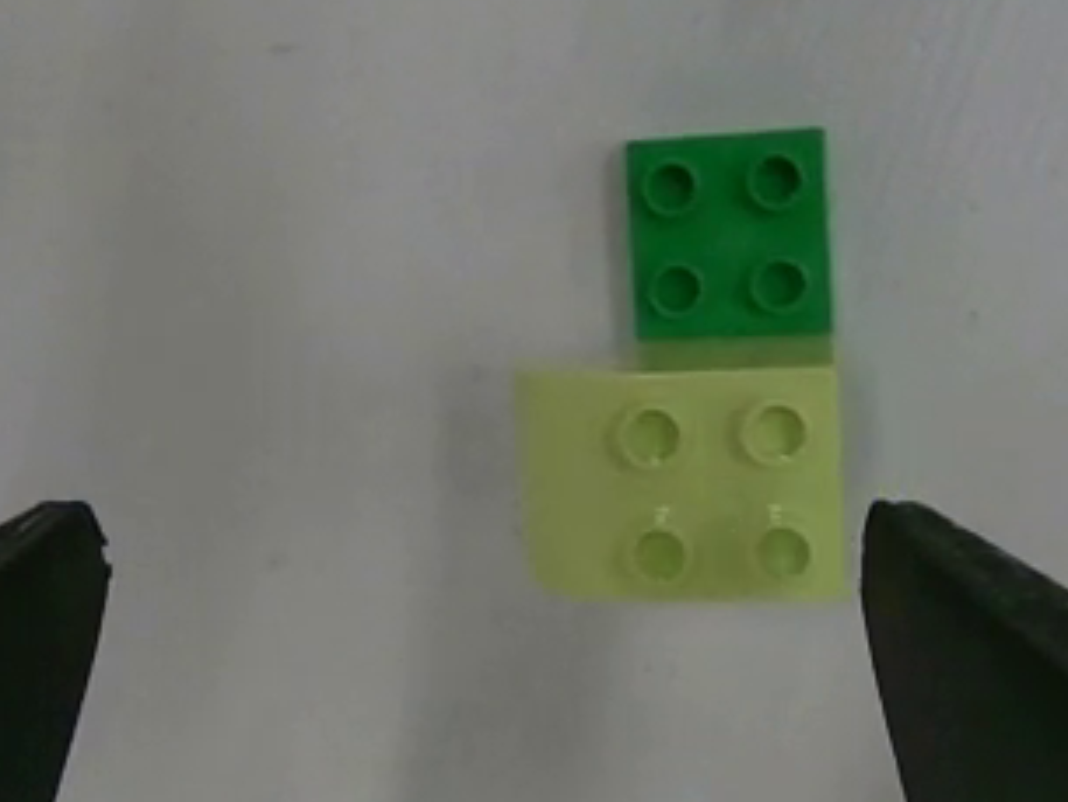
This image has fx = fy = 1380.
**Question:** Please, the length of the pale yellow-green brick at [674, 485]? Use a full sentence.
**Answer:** Measured along its longest side, the pale yellow-green brick at [674, 485] is about 0.043 metres.

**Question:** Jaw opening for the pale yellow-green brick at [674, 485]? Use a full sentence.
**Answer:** Edge to edge, the pale yellow-green brick at [674, 485] spans 0.030 metres.

